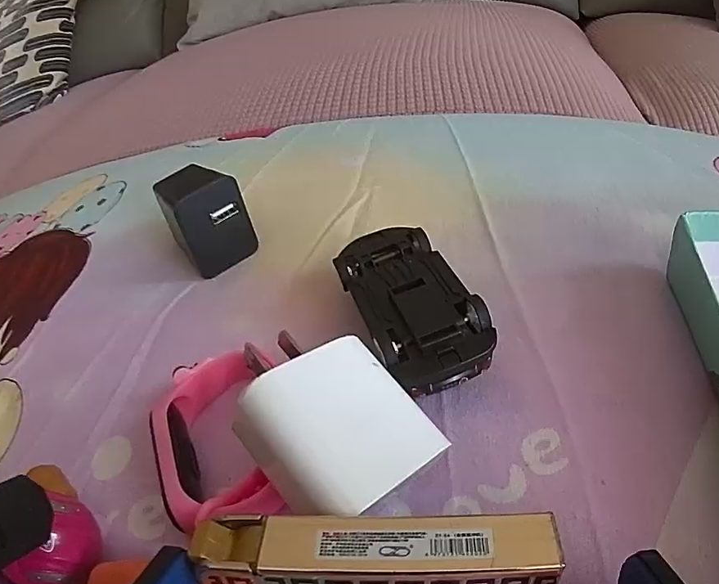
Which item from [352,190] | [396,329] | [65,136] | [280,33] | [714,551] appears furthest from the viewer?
[280,33]

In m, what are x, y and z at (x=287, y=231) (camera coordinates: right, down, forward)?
(-0.034, -0.029, 0.239)

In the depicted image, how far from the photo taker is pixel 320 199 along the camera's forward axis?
0.253 m

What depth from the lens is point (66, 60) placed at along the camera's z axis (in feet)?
2.900

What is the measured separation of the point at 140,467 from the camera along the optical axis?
0.159m

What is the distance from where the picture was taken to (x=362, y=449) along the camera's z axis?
11.6 cm

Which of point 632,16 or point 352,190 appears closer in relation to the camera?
point 352,190

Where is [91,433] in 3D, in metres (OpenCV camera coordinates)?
(-0.108, 0.050, 0.174)

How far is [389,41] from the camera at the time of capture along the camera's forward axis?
0.490 metres

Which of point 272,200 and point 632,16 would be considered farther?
point 632,16

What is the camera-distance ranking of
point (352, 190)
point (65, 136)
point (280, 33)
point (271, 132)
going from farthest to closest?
point (280, 33), point (65, 136), point (271, 132), point (352, 190)

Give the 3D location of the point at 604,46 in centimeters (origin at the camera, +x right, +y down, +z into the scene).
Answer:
(31.8, -36.0, 57.9)

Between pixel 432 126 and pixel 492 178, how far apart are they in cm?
7.8

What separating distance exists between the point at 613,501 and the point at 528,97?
1.087 ft

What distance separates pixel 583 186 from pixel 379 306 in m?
0.132

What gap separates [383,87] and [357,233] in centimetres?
22.8

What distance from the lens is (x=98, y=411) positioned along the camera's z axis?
181mm

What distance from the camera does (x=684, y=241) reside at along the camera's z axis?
0.487 feet

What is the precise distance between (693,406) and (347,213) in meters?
0.170

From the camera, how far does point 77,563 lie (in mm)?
116

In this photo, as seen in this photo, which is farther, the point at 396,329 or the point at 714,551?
the point at 396,329

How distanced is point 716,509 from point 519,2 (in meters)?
0.851

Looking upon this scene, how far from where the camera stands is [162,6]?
2.941ft
